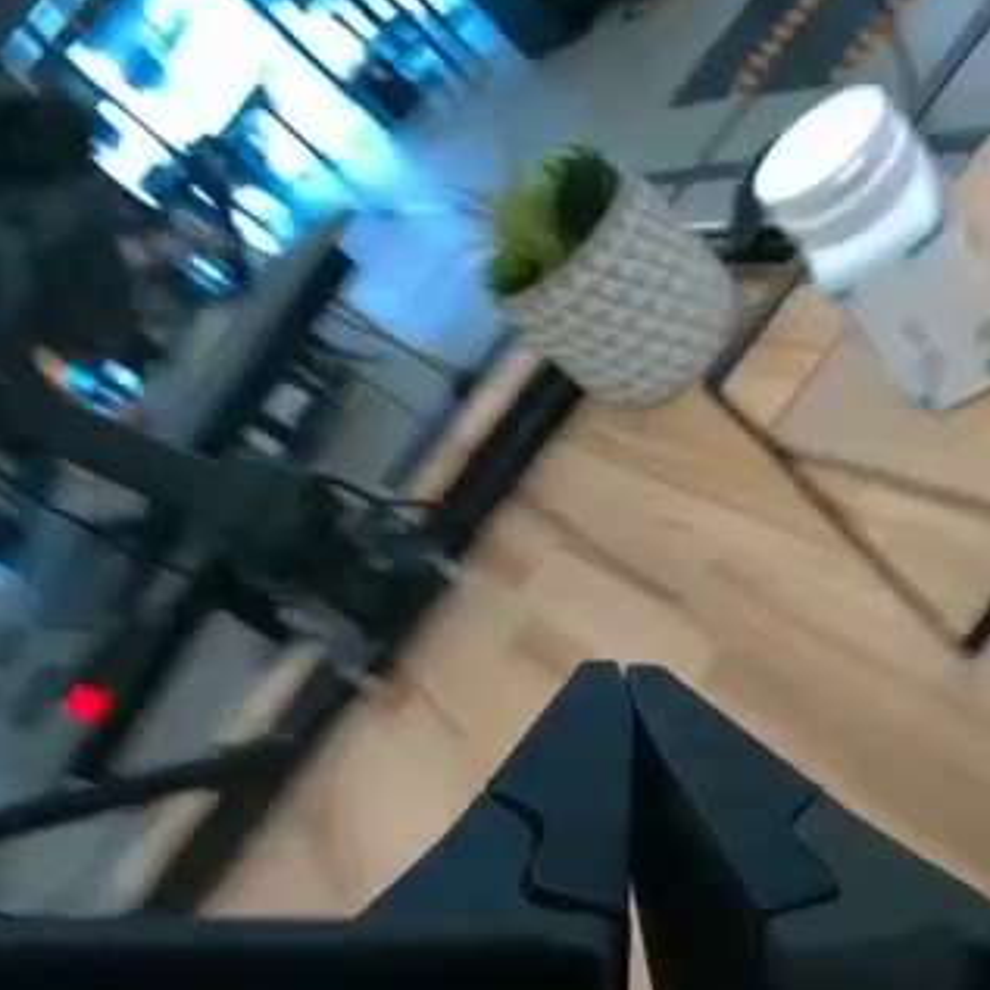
If the camera turned toward the white-capped bottle located at 851,192 and badly overshot, from which edge of the view would the white-capped bottle located at 851,192 leave, left or right?
Answer: Left.
If this photo were printed on thin paper and viewed from the back against a light, which side would the white-capped bottle located at 851,192 be on, left or right?
Answer: Left.
